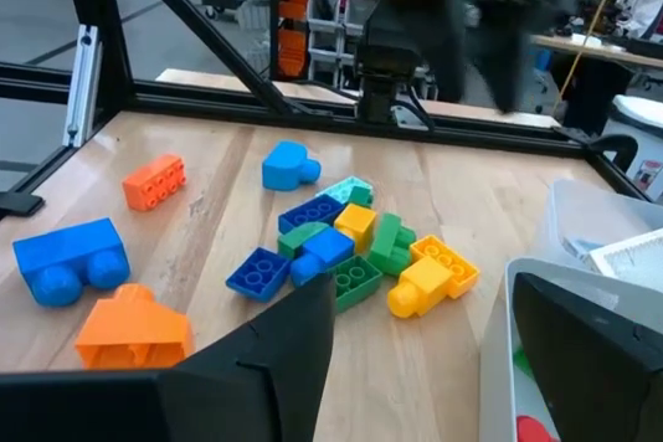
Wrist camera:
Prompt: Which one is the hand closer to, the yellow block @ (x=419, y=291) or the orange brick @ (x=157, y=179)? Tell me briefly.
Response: The yellow block is nearest.

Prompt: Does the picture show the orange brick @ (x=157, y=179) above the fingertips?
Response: Yes.

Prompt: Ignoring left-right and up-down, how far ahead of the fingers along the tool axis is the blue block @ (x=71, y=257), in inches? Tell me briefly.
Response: 6.7 in ahead.

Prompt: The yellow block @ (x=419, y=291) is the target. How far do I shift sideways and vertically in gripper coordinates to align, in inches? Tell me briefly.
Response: Move 0.6 in to the right and 4.5 in down.

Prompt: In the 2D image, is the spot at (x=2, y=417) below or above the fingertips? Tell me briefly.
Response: In the 2D image, the spot at (x=2, y=417) is below the fingertips.

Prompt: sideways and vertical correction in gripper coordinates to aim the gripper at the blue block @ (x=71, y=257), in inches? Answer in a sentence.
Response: It's 9.6 in to the left and 2.9 in down in the gripper's frame.

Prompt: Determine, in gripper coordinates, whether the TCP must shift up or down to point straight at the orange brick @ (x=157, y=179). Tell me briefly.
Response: It's down.

